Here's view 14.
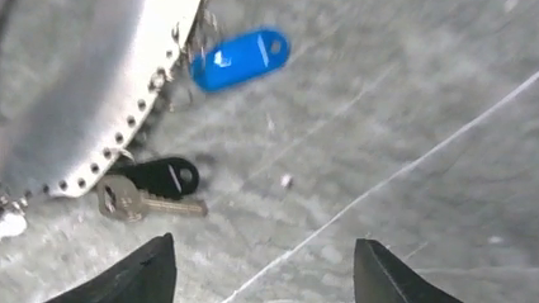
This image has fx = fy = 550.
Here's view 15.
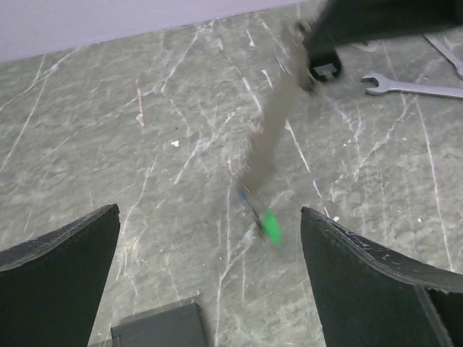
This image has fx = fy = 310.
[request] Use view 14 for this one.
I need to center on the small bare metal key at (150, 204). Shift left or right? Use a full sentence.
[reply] The lateral correction needed for the small bare metal key at (150, 204) is to the left.
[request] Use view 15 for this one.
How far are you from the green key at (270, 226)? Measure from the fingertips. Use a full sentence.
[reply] Distance from the claw tips to the green key at (270, 226) is estimated at 8.5 inches.
